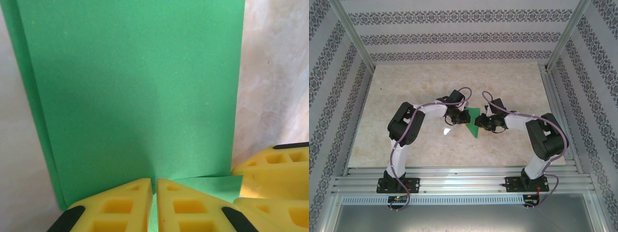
nearer the camera? the point at 267,89 or the point at 144,198
Answer: the point at 144,198
how far behind the point at 169,34, depth-wise, is the point at 197,112?
Answer: 2.1 cm
How far away from the viewer does the green paper near 135,96 sit?
Answer: 7.6 cm
how far away is the point at 295,139 from the camera in this shot
Answer: 19.5 cm
Under 3.2 cm from the camera, the point at 114,22? Reply YES or NO.
Answer: NO
